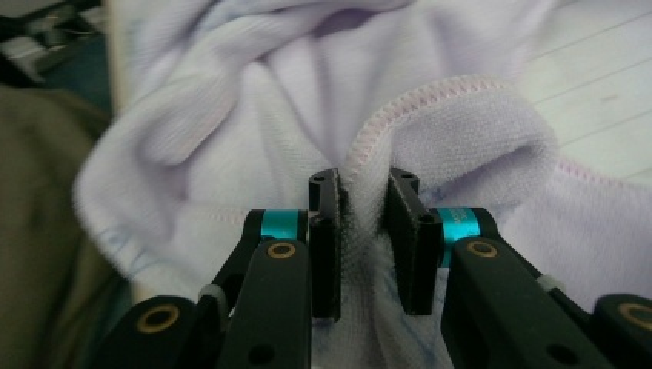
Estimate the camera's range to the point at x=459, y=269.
~6.4 cm
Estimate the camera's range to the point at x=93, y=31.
~99.9 cm
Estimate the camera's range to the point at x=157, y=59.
~17.1 cm
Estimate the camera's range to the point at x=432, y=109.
~10.3 cm
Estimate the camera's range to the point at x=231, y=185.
~14.7 cm
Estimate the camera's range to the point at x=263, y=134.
~15.1 cm
